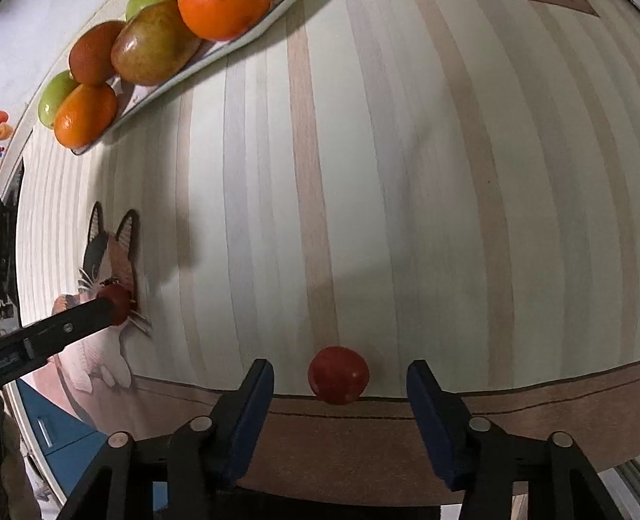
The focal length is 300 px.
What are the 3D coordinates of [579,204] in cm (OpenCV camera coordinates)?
(12.2, -3.1, 10.2)

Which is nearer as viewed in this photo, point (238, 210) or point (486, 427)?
point (486, 427)

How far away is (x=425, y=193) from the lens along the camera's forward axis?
0.129 metres

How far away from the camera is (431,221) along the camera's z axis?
0.128m

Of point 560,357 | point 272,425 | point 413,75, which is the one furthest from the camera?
point 272,425

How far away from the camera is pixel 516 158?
114 millimetres

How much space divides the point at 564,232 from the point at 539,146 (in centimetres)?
4.3

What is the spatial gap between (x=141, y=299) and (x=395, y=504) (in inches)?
8.58

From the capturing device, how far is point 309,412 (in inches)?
5.80

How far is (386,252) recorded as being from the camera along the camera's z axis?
13.5 cm

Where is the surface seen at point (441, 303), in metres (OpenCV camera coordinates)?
(0.054, 0.019, 0.126)

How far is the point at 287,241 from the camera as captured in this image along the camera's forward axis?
0.495 feet

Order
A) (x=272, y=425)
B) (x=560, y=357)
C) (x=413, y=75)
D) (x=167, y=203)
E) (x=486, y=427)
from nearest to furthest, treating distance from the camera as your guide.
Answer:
(x=486, y=427) → (x=560, y=357) → (x=413, y=75) → (x=272, y=425) → (x=167, y=203)

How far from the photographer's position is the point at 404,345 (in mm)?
131

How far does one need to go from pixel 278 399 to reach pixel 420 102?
173 millimetres

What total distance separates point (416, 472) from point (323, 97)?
20.8 centimetres

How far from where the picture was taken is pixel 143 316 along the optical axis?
192 mm

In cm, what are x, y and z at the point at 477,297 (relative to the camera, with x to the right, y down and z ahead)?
(7.0, 1.5, 12.1)

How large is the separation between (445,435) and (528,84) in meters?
0.165

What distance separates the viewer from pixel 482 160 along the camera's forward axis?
11.9cm

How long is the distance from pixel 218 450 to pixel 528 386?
136 millimetres

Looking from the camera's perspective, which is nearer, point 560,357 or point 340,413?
point 560,357

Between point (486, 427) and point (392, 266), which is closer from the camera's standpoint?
point (486, 427)
